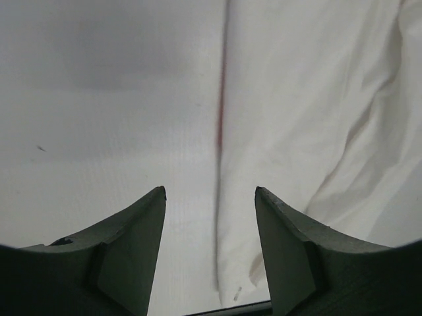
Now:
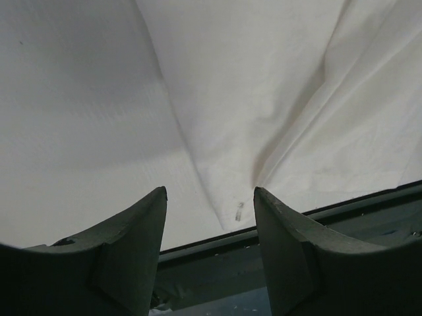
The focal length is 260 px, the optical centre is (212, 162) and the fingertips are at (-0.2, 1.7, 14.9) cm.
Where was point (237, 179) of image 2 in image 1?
[241, 269]
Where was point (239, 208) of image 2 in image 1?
[238, 291]
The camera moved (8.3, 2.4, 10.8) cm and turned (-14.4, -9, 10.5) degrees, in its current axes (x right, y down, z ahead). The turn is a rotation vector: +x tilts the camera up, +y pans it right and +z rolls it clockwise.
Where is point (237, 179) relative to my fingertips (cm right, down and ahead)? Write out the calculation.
Same point in image 1: (241, 269)
Lens distortion: small
Without the rotation = (241, 269) rotated by (14.4, 9, -10.5) degrees = (293, 191)
Parallax in x = 293 - 237 = 56 px
Pixels from centre = 293 - 212 = 81 px
Depth = (focal length * move right - pixels from centre * move ahead) / parallax = (260 * 8.3 - 81 * 10.8) / 56 = (2158 - 874.8) / 56 = 1283.2 / 56 = 22.9 cm
Right of the camera = (x - centre x) * depth / focal length = (237 - 212) * 22.9 / 260 = 2.2 cm
Down from the camera = (y - centre y) * depth / focal length = (179 - 162) * 22.9 / 260 = 1.5 cm
From the fingertips = (right, down, depth) - fingertips = (2.2, 1.5, 22.9) - (-0.2, 1.7, 14.9) = (2.4, -0.2, 8.0) cm
Between the fingers? no
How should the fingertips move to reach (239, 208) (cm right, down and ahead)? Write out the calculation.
Same point in image 1: (238, 291)
Lens distortion: small
Without the rotation = (238, 291) rotated by (14.4, 9, -10.5) degrees = (293, 210)
Parallax in x = 293 - 239 = 54 px
Pixels from centre = 293 - 212 = 81 px
Depth = (focal length * move right - pixels from centre * move ahead) / parallax = (260 * 8.3 - 81 * 10.8) / 54 = (2158 - 874.8) / 54 = 1283.2 / 54 = 23.8 cm
Right of the camera = (x - centre x) * depth / focal length = (239 - 212) * 23.8 / 260 = 2.5 cm
Down from the camera = (y - centre y) * depth / focal length = (208 - 162) * 23.8 / 260 = 4.2 cm
From the fingertips = (right, down, depth) - fingertips = (2.5, 4.2, 23.8) - (-0.2, 1.7, 14.9) = (2.7, 2.5, 8.9) cm
Between the fingers? no
